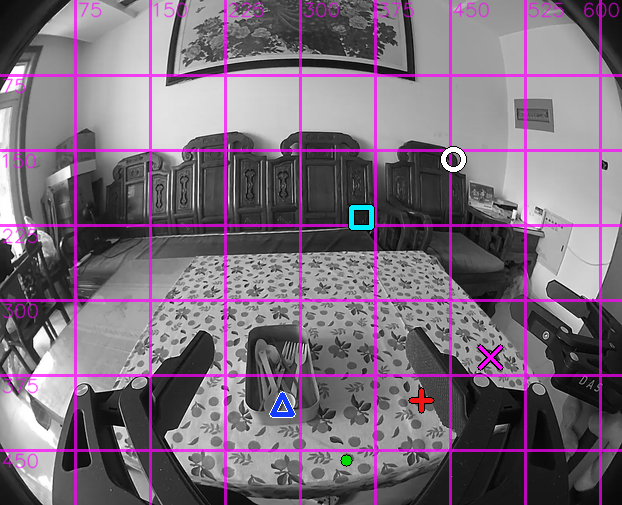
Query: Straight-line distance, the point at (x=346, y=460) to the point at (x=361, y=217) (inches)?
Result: About 58 in
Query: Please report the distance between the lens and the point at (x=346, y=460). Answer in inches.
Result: About 11 in
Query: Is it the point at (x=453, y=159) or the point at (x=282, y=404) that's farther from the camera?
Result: The point at (x=453, y=159)
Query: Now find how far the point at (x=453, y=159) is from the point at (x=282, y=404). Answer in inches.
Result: About 75 in
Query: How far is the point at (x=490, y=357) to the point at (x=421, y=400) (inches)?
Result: About 10 in
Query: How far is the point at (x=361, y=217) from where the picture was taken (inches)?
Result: About 62 in
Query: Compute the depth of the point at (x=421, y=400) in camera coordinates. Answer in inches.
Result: About 15 in
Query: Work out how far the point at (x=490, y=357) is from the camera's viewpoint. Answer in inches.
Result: About 17 in
